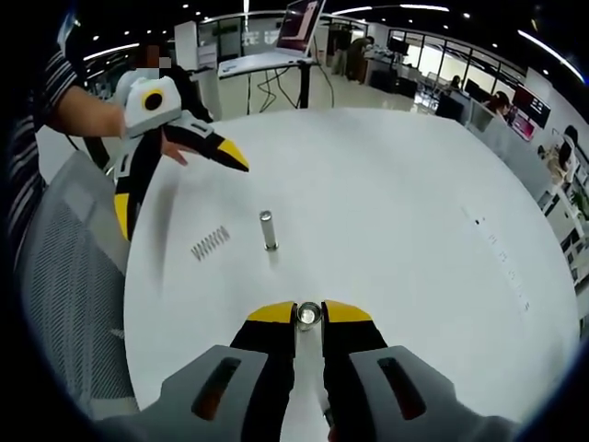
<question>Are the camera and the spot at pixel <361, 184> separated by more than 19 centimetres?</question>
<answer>Yep.</answer>
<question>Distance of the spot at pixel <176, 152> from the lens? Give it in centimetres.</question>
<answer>25.1</answer>
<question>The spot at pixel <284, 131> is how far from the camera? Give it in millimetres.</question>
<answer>413</answer>
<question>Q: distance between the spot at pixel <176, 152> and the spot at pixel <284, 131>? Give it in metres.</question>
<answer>0.247</answer>
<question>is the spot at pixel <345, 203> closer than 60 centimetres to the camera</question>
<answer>Yep.</answer>
